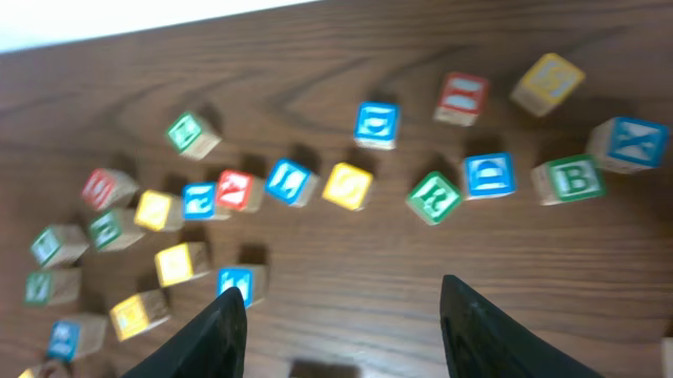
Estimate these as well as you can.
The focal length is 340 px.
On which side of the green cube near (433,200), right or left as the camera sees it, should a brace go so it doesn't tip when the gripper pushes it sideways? right
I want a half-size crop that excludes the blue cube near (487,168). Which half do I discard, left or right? right
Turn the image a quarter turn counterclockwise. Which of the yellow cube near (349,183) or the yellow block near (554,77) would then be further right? the yellow cube
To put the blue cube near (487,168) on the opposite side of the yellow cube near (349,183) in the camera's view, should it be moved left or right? left
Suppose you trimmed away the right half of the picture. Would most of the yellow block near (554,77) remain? no
